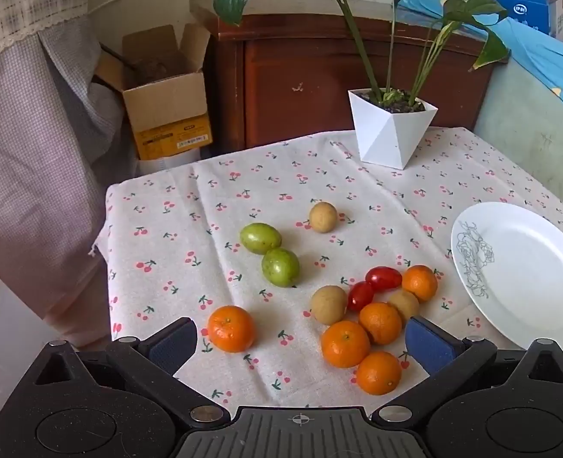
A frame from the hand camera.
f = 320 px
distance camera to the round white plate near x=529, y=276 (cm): 25.8
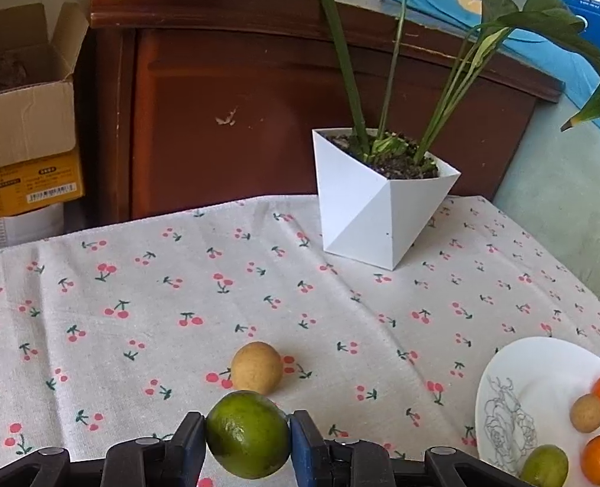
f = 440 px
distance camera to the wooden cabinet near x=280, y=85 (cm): 30.6
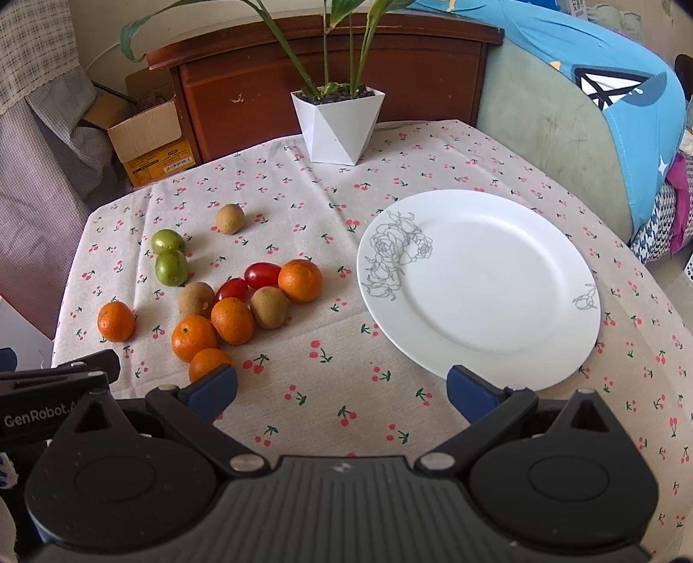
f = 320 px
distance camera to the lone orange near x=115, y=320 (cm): 19.6
